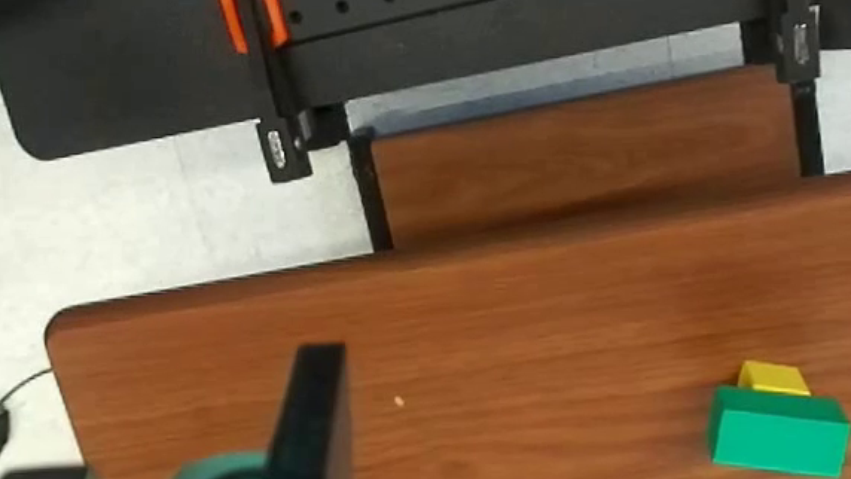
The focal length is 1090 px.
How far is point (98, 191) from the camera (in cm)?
146.8
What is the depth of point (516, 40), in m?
0.59
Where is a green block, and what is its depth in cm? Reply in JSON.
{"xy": [780, 436], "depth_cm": 52.0}
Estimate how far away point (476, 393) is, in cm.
59.3
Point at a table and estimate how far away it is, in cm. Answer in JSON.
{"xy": [552, 374], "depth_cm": 58.6}
